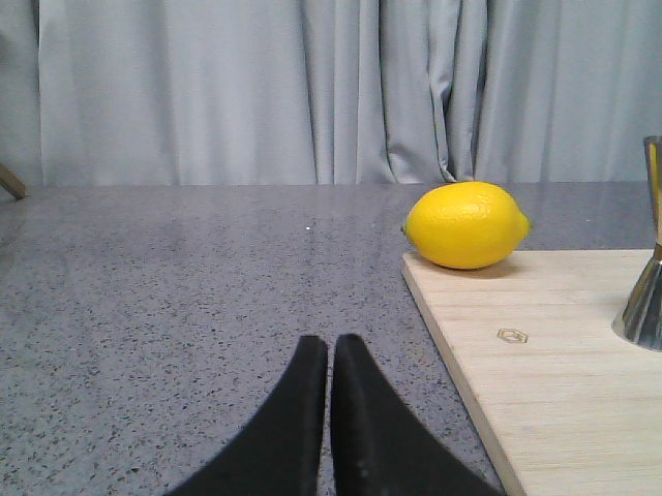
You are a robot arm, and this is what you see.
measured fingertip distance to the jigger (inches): 10.0
